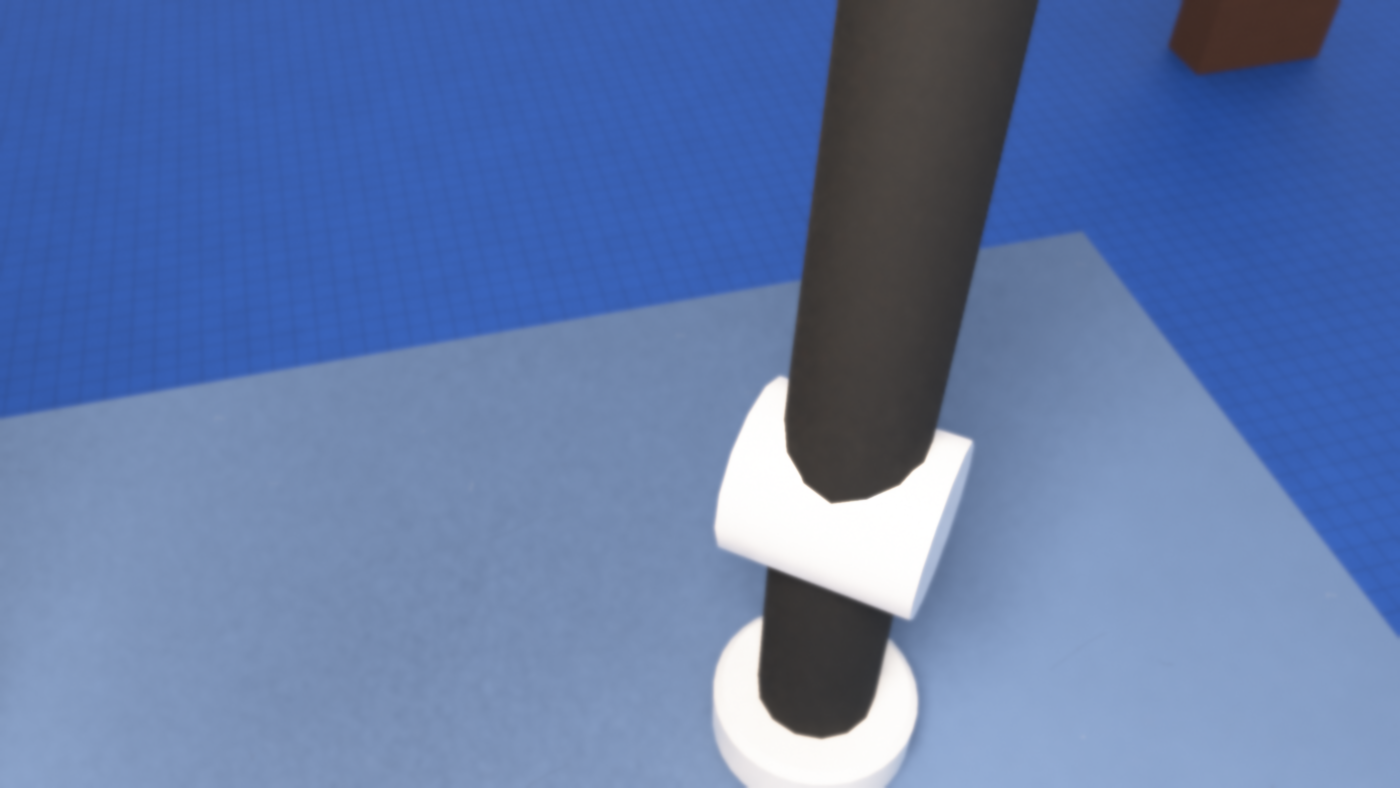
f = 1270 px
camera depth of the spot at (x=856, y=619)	52cm
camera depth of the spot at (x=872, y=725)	59cm
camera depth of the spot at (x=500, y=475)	74cm
